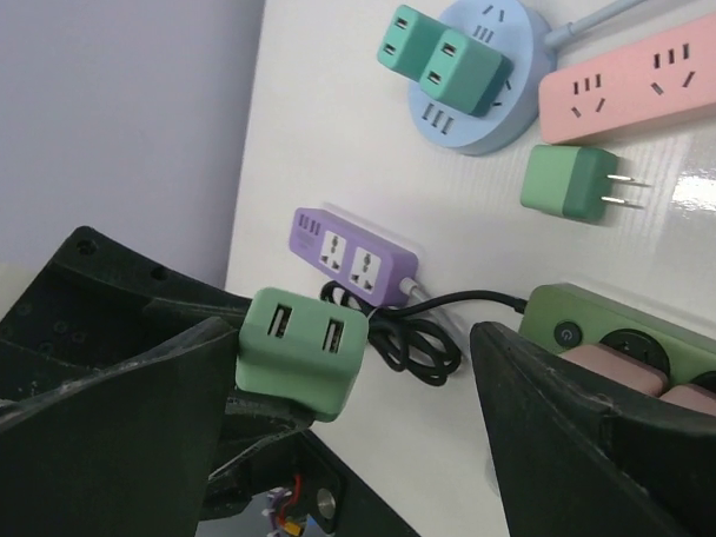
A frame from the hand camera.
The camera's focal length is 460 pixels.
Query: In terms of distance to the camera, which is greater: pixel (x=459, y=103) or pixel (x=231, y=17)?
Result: Pixel (x=231, y=17).
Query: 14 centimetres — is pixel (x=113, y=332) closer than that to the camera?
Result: nope
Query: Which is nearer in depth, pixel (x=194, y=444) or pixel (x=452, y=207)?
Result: Should be pixel (x=194, y=444).
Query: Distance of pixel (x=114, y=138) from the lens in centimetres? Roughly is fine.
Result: Maybe 60 centimetres.
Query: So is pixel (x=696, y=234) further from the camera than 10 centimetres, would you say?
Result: yep
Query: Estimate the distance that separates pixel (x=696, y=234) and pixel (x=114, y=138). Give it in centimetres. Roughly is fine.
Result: About 63 centimetres, straight-line.
